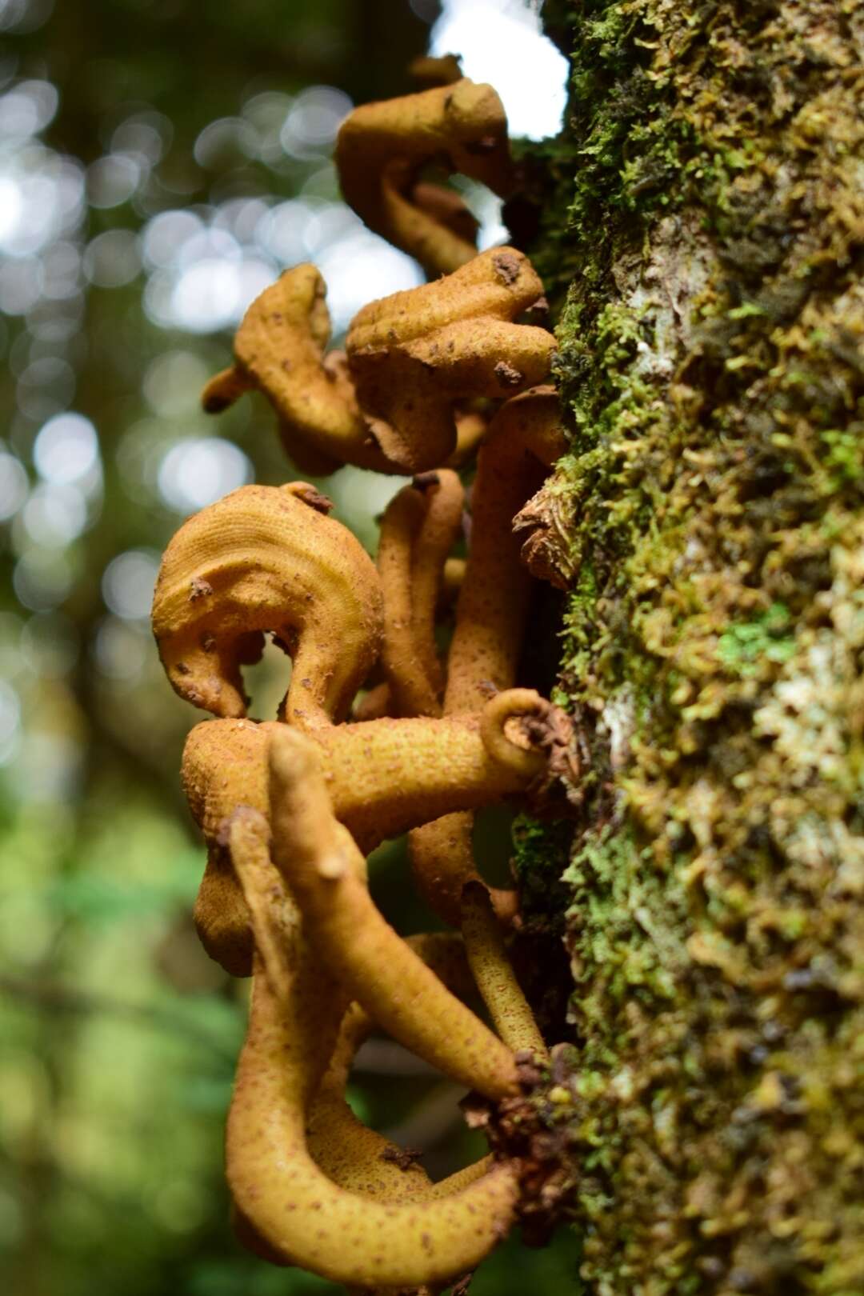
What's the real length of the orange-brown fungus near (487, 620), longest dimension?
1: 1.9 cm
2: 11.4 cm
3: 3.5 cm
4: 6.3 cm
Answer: 4: 6.3 cm
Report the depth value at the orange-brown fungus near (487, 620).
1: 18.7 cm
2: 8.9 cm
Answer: 1: 18.7 cm
